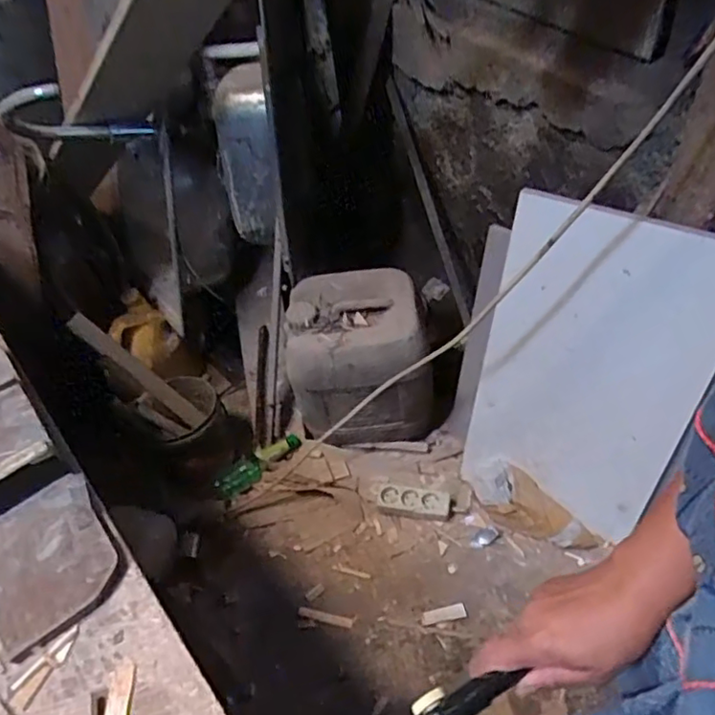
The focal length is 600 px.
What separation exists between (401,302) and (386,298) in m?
0.035

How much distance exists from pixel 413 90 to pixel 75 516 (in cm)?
113.0

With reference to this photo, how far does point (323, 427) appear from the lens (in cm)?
129.5

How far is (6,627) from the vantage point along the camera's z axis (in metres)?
0.508

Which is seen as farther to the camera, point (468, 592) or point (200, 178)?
point (200, 178)

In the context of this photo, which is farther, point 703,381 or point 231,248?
point 231,248

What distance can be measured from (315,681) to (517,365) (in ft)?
2.288

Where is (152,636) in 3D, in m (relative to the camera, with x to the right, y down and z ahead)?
(-0.170, 0.233, 0.499)

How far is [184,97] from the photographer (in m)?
1.367

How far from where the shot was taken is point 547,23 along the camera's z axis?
0.968 m

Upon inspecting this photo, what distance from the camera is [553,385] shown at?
3.612 ft

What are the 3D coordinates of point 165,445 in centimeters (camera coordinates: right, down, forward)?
(-41.4, 19.0, 130.4)

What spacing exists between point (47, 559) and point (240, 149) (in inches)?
33.36

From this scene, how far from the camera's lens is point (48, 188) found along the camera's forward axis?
4.296ft

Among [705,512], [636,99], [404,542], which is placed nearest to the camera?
[705,512]

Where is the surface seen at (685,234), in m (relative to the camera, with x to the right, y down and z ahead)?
(0.459, -0.172, 0.842)

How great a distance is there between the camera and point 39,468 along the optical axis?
577 millimetres

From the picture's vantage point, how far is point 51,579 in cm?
52.9

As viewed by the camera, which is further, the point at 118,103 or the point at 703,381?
the point at 118,103

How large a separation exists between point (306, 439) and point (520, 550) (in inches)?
20.63

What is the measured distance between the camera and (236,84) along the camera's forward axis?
111.7 cm

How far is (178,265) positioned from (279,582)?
706 mm

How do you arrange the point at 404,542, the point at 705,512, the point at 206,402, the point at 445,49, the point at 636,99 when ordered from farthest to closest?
the point at 206,402
the point at 404,542
the point at 445,49
the point at 636,99
the point at 705,512
